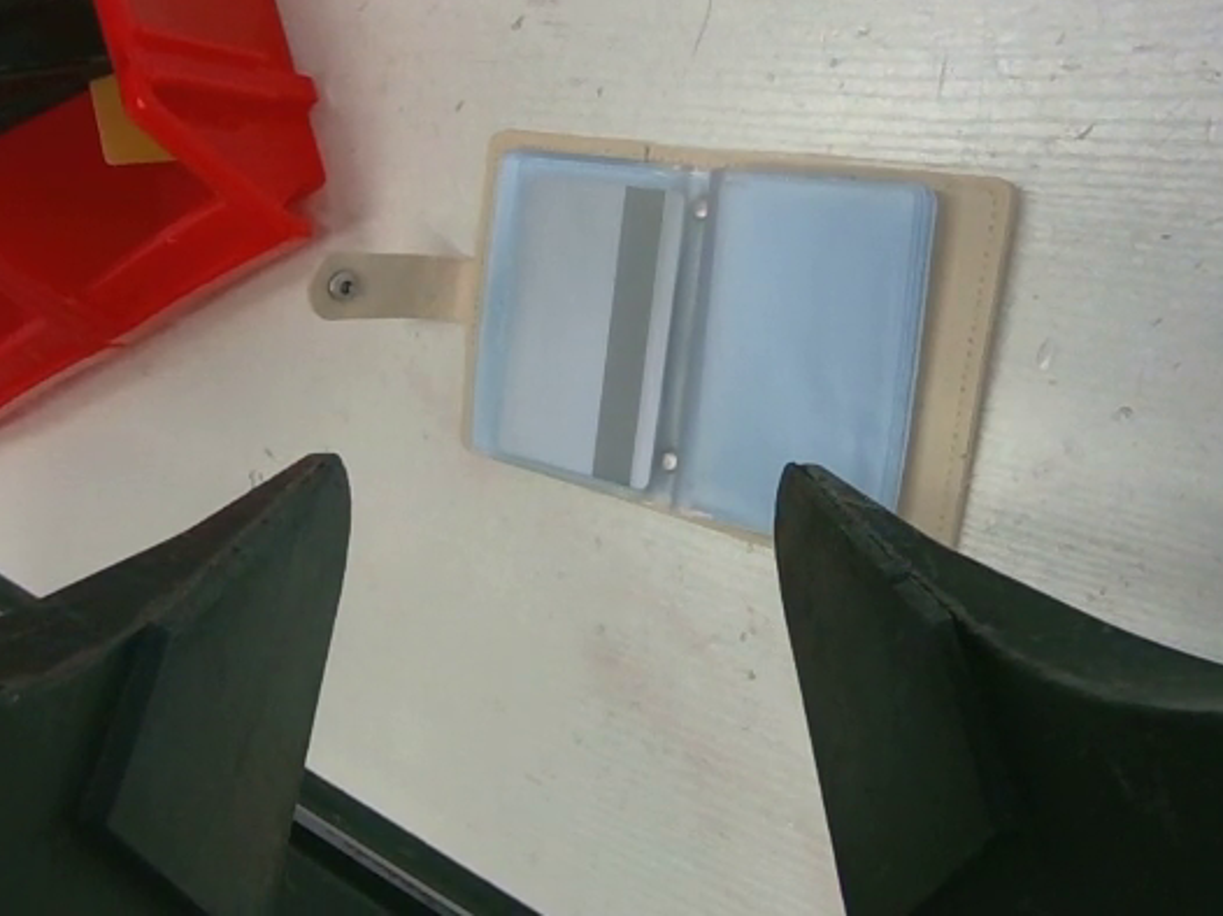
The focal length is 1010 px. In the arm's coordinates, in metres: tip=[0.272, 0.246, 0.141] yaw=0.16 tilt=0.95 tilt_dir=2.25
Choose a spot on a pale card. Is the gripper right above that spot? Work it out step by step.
Pale card: at (577, 331)
Going straight down, the gripper lands at: (857, 392)
Offset right in the image ~ -0.085 m
Offset up in the image ~ 0.013 m
Image right, in the arm's axes = (cos(yaw), sin(yaw)) = (cos(0.16), sin(0.16)) = (0.987, 0.159)
Image up, in the arm's axes = (-sin(yaw), cos(yaw)) = (-0.159, 0.987)
Move = offset right * image right + offset up * image up = -0.085 * (0.987, 0.159) + 0.013 * (-0.159, 0.987) = (-0.086, -0.001) m
New position = tip + move = (0.272, 0.246) + (-0.086, -0.001) = (0.186, 0.245) m
Distance to move = sqrt((-0.086)**2 + (-0.001)**2) = 0.086 m
Lined up (within 0.02 m)? 0.086 >= 0.02, so no
